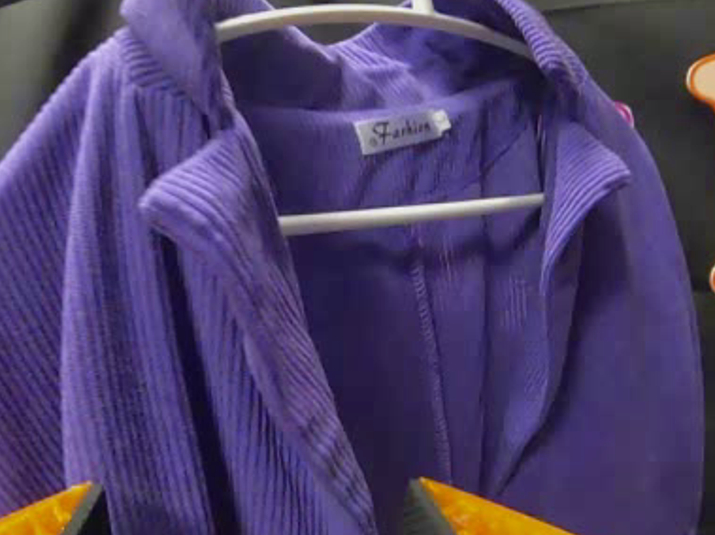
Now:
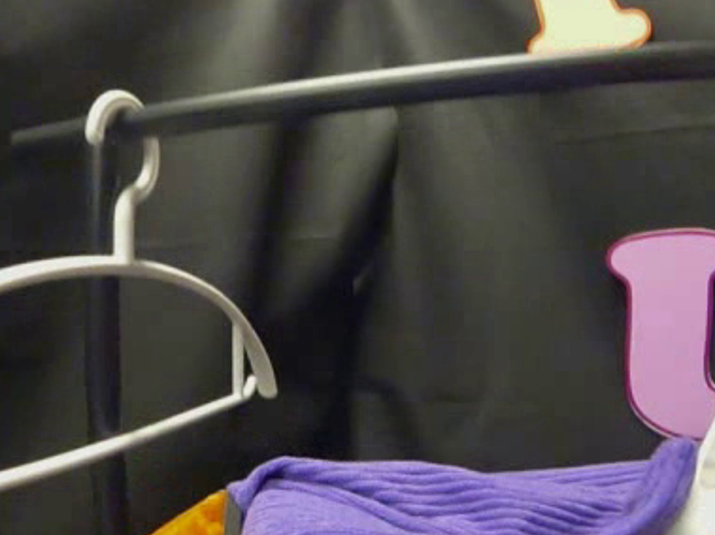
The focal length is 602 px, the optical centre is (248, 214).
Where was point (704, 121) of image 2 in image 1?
hidden
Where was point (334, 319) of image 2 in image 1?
hidden
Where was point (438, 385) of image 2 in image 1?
hidden
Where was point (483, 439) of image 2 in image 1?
hidden
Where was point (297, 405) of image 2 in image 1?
hidden
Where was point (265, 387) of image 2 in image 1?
hidden
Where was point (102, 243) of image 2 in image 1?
out of view
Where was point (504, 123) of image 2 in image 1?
hidden
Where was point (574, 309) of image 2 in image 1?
hidden
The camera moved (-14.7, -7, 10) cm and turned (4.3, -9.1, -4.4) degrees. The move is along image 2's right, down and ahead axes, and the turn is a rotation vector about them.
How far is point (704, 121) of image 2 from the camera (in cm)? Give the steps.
Same point in image 1: hidden, so can't triangulate
Depth ≈ 53.9 cm
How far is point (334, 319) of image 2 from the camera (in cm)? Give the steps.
Same point in image 1: hidden, so can't triangulate
Depth ≈ 74.5 cm
